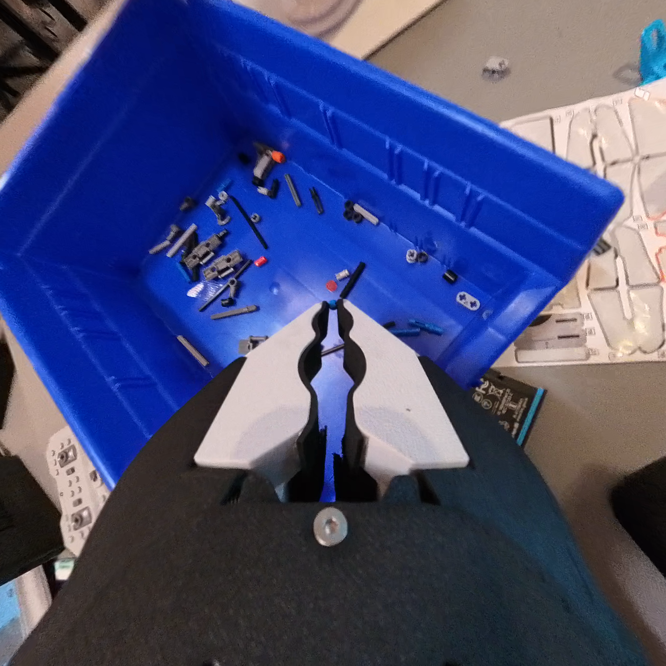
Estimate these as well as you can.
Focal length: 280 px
How far into the scene is the spot at [495, 88], counting from the camera, in cm? Roughly is fine.
Roughly 20 centimeters from the viewpoint.
Verify: the spot at [227, 112] has smaller depth from the camera than the spot at [418, 322]. (yes/no)
no
Is the spot at [573, 367] at less than 30 centimeters from the camera? (yes/no)
yes
Checking: how far is the spot at [270, 466] from my camera right now, in cm? Roughly is fine.
Its depth is about 7 centimeters.
Straight-line distance, the spot at [418, 322] to the spot at [270, 466], in cm? Roughly is fine.
It's about 15 centimeters.
Please tell me the depth of the spot at [282, 404] as seen from the camera. [cm] Roughly is fine.
Somewhere near 8 centimeters.
How far are the spot at [370, 216] and the spot at [495, 88] from each other, in cm? Roughly is fine.
I'd say 13 centimeters.
